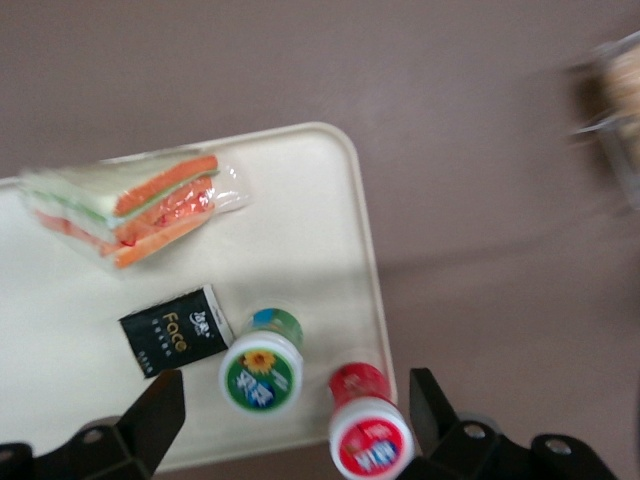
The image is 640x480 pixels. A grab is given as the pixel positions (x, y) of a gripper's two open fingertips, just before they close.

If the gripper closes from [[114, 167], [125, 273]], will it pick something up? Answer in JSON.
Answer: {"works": true}

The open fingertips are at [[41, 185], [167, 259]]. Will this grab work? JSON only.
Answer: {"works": false, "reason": "slips"}

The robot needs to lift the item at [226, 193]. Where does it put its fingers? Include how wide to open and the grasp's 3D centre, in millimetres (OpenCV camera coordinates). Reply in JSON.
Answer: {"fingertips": [[91, 160], [129, 283]], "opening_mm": 79, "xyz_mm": [-134, -11, 240]}

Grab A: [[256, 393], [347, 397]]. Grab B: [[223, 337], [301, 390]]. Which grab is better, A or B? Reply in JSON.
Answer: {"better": "B", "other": "finger_hits_object"}

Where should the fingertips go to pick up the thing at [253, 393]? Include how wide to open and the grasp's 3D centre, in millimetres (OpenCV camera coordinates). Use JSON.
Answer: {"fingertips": [[215, 346], [315, 373]], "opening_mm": 77, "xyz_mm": [-43, 89, 287]}

